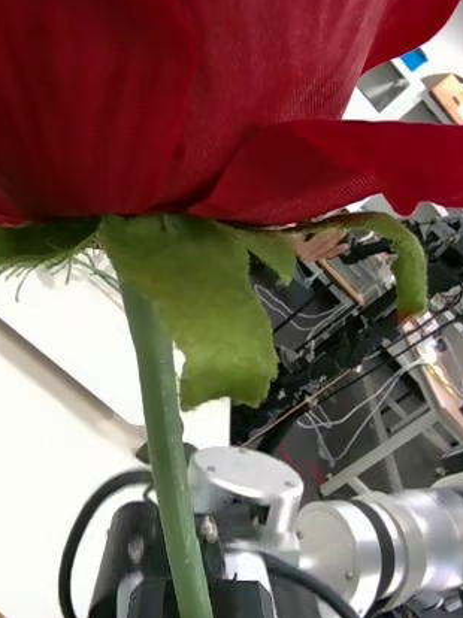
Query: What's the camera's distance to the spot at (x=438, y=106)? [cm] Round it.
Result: That's 431 centimetres.
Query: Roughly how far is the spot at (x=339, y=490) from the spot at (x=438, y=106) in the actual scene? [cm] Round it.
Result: The distance is about 288 centimetres.
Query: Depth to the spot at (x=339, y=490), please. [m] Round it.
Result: 3.05 metres, roughly.
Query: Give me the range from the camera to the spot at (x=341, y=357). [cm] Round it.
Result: 99 centimetres, roughly.
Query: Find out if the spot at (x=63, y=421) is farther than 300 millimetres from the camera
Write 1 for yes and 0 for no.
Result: 1
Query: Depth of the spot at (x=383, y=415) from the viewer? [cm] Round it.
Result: 431 centimetres or so.
